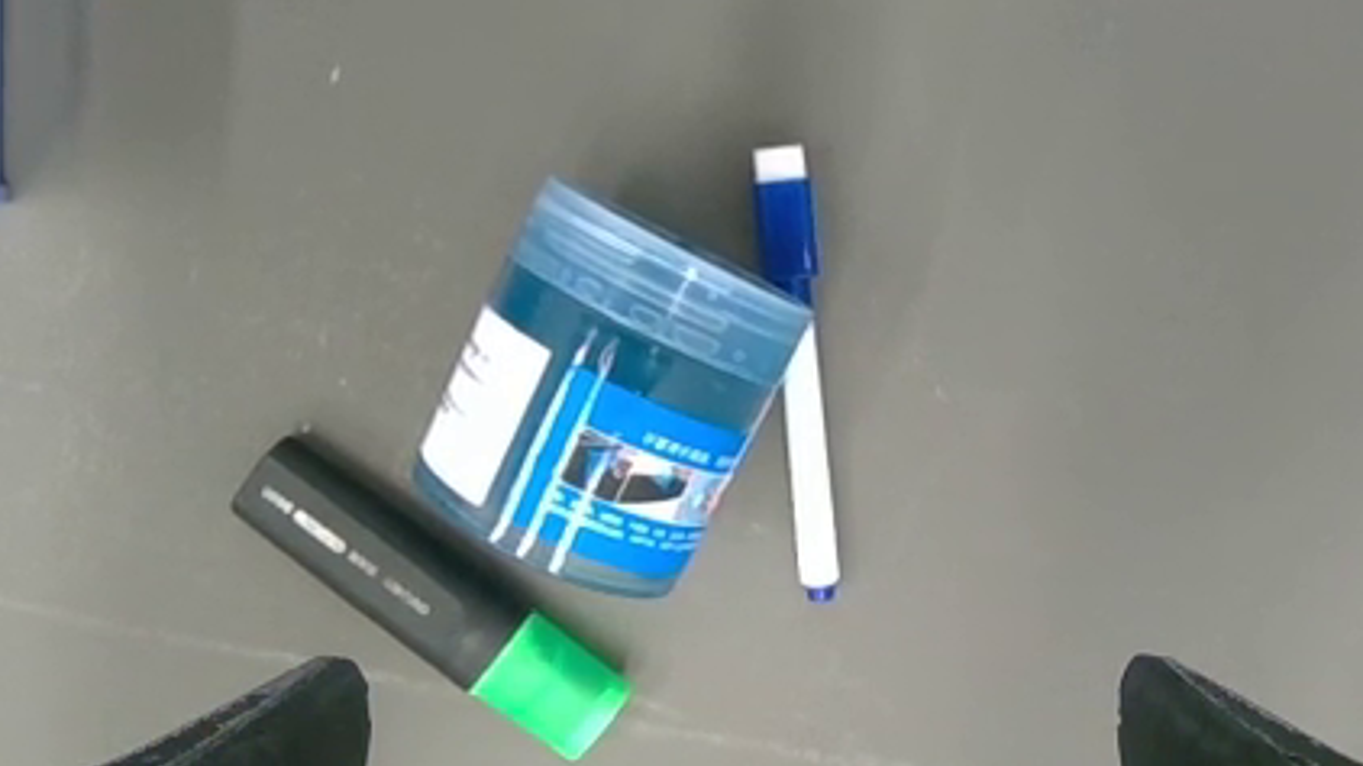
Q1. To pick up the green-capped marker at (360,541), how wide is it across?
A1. 25 mm

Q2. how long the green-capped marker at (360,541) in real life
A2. 106 mm

